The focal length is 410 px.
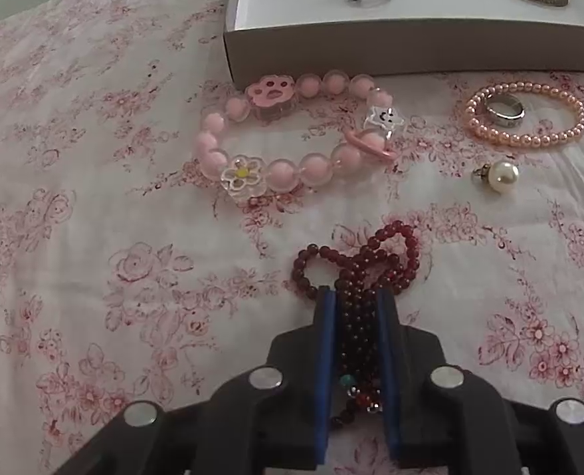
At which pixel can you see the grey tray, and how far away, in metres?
(456, 56), 0.180 metres

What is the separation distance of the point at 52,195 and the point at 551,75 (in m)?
0.273

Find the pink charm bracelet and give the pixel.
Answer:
(290, 140)

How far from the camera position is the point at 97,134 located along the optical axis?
19.3 cm

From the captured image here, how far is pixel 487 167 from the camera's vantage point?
0.486 ft

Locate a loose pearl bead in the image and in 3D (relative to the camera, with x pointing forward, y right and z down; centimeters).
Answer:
(505,175), at (14.0, 8.1, -2.3)

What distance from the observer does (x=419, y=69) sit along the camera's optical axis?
0.187 m

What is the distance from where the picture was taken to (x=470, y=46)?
174 mm

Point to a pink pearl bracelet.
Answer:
[527, 115]

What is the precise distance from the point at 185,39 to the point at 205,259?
16.8cm

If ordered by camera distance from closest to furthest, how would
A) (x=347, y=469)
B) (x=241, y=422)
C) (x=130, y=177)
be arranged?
1. (x=241, y=422)
2. (x=347, y=469)
3. (x=130, y=177)

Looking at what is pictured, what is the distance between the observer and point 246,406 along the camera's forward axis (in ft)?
0.227

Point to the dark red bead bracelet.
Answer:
(363, 259)

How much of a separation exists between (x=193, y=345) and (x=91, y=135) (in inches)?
5.22

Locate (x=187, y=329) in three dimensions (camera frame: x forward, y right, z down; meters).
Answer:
(0.131, -0.035, 0.031)

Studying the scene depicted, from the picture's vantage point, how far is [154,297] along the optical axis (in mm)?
138

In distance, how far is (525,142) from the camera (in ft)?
0.510

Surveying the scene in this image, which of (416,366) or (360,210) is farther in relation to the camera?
(360,210)

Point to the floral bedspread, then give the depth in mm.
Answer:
[24,266], 151 mm

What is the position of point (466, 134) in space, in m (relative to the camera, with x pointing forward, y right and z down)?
(0.166, 0.077, -0.046)

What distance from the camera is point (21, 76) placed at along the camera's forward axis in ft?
0.829

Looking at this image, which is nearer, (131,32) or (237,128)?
(237,128)

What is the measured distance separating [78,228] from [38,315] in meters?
0.042
